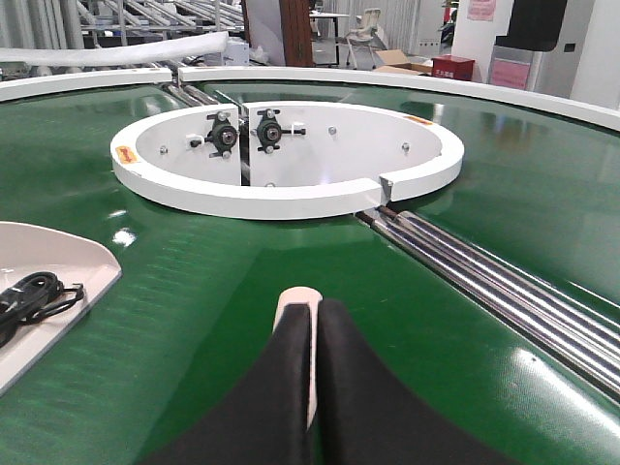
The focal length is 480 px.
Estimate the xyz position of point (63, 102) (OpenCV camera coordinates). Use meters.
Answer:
(-0.640, -0.296, 1.254)

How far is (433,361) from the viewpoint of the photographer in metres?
0.421

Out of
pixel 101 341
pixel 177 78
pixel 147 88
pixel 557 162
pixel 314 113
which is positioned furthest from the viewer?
pixel 177 78

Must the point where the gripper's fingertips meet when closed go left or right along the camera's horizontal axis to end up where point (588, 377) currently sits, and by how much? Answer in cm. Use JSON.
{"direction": "right", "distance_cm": 23.6}

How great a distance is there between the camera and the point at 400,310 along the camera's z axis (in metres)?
0.487

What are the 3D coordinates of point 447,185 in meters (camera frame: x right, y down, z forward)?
(0.233, -0.052, 0.818)

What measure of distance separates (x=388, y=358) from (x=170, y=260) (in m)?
0.280

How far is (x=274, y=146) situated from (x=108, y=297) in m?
0.738

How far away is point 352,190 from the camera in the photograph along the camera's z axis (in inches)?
26.52

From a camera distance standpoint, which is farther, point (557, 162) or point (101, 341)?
point (557, 162)

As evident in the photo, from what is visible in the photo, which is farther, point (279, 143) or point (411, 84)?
point (411, 84)

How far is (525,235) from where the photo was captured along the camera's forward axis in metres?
0.652

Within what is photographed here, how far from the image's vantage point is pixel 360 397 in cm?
7.5

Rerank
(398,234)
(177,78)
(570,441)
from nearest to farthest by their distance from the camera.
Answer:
1. (570,441)
2. (398,234)
3. (177,78)

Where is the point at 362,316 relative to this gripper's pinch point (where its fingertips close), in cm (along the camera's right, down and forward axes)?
(5.2, 7.0, 35.7)

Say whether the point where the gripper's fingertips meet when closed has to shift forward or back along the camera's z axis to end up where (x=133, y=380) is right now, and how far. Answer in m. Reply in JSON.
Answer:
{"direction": "forward", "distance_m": 0.270}

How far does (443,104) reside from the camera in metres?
1.409

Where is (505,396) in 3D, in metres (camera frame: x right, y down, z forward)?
(0.157, 0.145, 0.387)

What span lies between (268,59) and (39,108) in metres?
1.264

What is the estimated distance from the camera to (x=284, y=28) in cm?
202.4

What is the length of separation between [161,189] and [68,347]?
0.966 ft

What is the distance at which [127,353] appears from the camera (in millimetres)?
419

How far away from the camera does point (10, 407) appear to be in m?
0.362

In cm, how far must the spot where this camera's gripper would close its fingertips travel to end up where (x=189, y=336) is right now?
34.9

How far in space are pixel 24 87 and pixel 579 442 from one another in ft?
4.572

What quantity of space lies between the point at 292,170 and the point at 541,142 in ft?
1.880

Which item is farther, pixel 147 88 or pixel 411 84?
pixel 411 84
